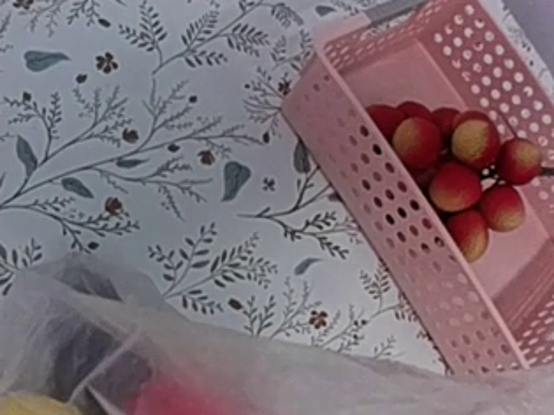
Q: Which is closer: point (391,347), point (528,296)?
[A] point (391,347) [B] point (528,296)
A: [A] point (391,347)
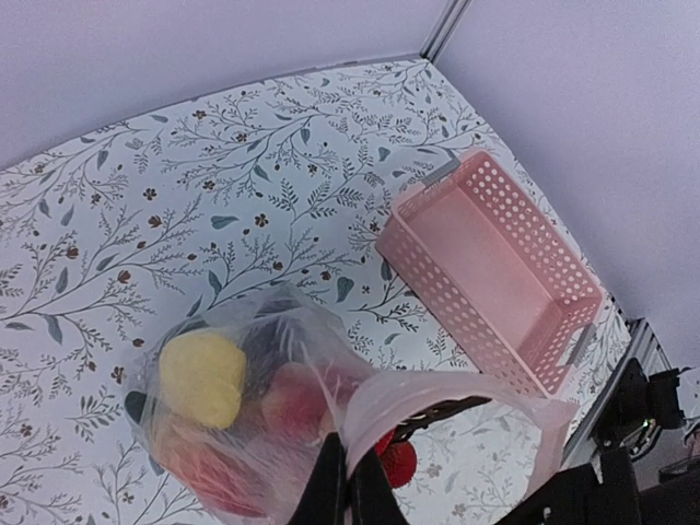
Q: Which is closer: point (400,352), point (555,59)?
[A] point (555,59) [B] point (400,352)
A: [B] point (400,352)
